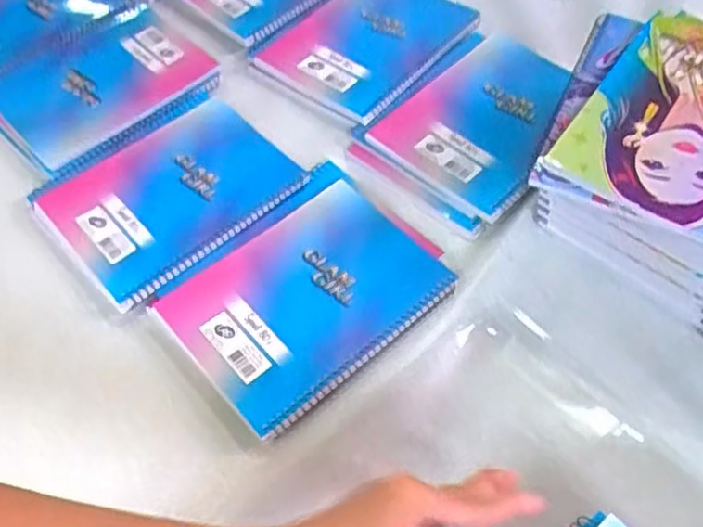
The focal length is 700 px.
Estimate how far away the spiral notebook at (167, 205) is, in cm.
62.7
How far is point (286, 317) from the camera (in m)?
0.555
